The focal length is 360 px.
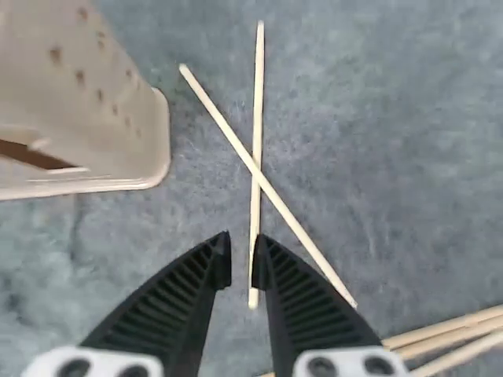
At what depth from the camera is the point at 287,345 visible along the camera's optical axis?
8.3 centimetres

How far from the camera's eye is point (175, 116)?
0.257m

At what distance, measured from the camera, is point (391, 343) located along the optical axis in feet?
0.706

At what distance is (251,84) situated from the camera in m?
0.257

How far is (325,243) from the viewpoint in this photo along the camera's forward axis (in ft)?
0.760

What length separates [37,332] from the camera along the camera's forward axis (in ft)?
0.777

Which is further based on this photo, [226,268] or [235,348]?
[235,348]

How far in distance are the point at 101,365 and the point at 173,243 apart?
16.9 cm

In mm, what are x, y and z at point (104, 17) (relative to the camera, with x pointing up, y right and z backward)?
(130, -111, -278)

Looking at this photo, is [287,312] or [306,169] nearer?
[287,312]

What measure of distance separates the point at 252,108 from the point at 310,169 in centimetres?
6.0

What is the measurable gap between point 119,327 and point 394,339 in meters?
0.185

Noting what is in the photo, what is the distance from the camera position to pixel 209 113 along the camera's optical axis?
255 mm

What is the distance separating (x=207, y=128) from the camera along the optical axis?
0.253m

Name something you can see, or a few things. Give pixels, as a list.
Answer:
- basket [86, 125]

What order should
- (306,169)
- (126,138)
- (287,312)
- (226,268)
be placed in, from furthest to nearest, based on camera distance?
(306,169) > (126,138) > (226,268) > (287,312)

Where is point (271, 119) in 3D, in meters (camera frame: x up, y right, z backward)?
(0.046, 0.017, -0.251)

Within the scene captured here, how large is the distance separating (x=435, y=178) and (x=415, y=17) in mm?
119
